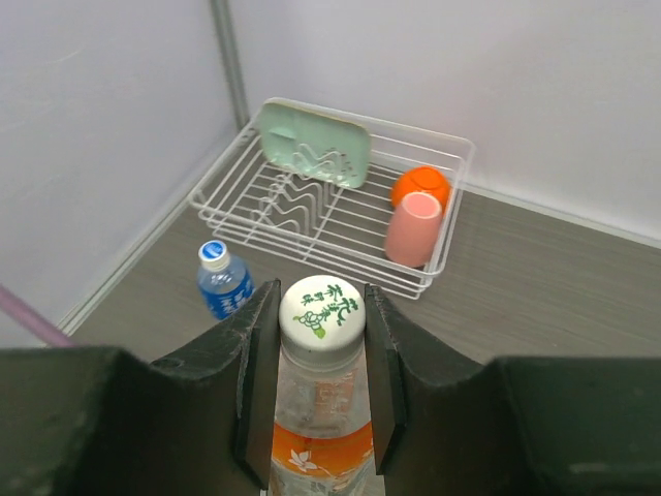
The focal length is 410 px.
| deeper object, the blue-label bottle seen at 223,279 vs the orange-drink bottle seen at 322,434 | the blue-label bottle |
| Distance (the green dish seen at 313,145, the pink cup seen at 412,229) | 0.275 m |
| closer to camera (the pink cup vs the green dish) | the pink cup |
